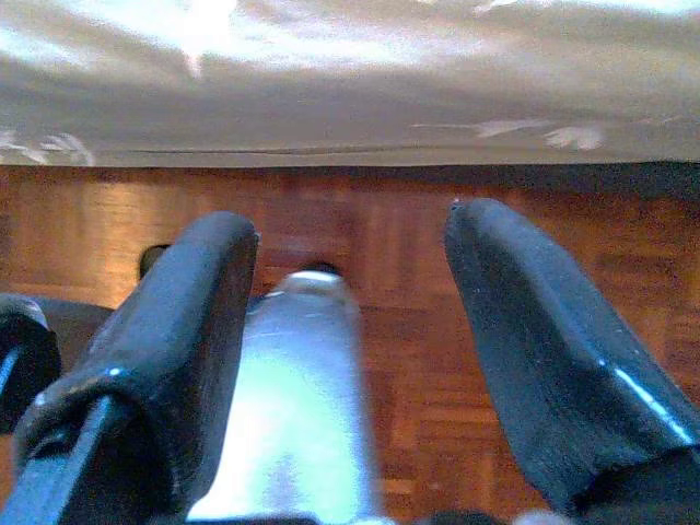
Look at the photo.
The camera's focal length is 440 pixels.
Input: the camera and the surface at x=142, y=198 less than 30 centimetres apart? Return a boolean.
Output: False
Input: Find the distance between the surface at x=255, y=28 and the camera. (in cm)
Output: ~24.7 centimetres
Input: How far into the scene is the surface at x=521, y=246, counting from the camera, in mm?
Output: ~71 millimetres
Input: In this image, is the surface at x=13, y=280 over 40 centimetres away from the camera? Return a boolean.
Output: True
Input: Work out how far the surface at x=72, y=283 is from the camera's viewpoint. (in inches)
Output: ~26.2 inches
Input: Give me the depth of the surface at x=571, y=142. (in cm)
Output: ~37.8 centimetres
